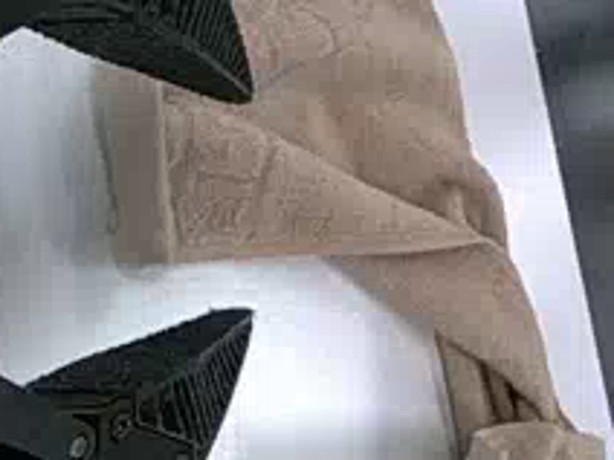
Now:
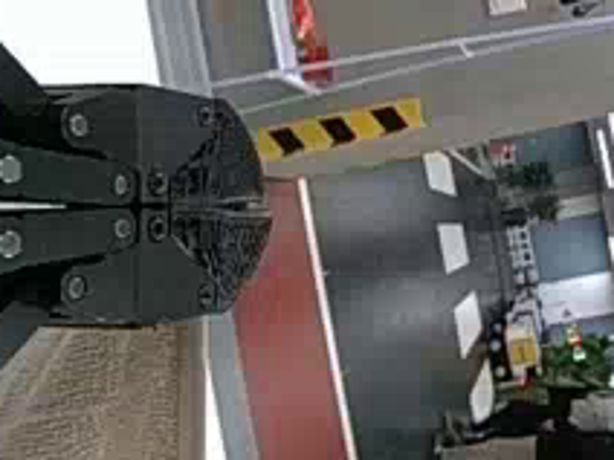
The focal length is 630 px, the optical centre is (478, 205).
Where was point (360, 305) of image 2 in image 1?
[558, 90]
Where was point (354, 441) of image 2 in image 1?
hidden
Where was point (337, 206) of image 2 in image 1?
out of view
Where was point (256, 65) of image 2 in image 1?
out of view
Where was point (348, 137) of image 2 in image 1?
out of view
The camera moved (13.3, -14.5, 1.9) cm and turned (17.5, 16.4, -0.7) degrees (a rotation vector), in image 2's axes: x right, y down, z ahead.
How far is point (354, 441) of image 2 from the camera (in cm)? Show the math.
Same point in image 1: hidden, so can't triangulate
Estimated depth: about 318.4 cm
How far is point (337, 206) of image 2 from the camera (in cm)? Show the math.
Same point in image 1: out of view, so can't triangulate
Estimated depth: about 364.5 cm
